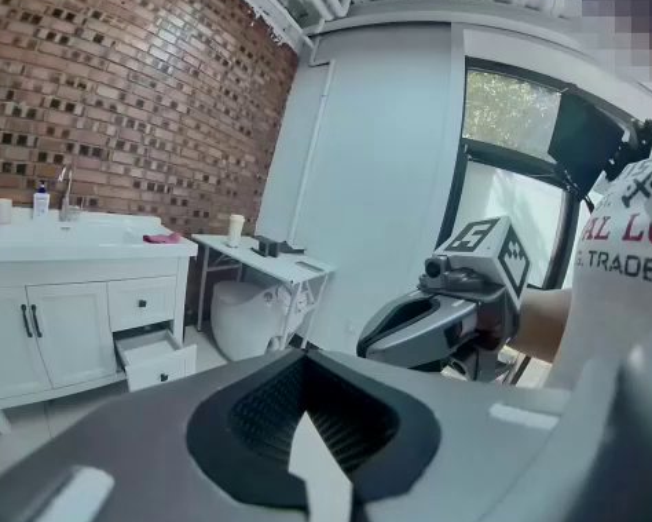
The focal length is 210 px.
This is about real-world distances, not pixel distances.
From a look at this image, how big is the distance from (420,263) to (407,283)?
0.15 metres

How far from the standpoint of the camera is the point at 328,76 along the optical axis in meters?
1.44

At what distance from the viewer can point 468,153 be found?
113.7 centimetres

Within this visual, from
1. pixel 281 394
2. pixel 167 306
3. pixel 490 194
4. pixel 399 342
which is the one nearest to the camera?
pixel 281 394

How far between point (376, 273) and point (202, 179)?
54.68 inches

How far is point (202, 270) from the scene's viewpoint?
4.388 feet

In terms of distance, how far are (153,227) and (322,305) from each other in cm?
128.8

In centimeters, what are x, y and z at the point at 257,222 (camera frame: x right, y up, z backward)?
(-61.8, 35.0, -179.4)

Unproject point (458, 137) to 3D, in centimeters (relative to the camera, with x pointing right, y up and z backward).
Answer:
(91.5, 80.7, -115.3)

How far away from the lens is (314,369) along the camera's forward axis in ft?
0.31

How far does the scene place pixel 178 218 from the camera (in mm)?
1152

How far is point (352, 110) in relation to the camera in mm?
1413

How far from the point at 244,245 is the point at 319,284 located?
620 millimetres

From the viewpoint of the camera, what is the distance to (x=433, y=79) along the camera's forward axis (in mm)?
1137

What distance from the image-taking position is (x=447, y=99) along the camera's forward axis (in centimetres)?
113.4

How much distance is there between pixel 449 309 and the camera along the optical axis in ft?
0.53

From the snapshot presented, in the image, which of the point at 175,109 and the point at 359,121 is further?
the point at 359,121

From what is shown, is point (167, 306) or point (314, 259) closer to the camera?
point (167, 306)

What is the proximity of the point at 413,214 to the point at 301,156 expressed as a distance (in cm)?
99.7

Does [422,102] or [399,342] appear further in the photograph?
[422,102]

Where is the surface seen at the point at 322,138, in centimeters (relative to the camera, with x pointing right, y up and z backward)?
(-1.1, 99.6, -152.6)

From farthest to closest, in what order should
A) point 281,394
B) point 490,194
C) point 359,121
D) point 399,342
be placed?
point 359,121, point 490,194, point 399,342, point 281,394

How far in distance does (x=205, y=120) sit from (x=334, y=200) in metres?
1.10
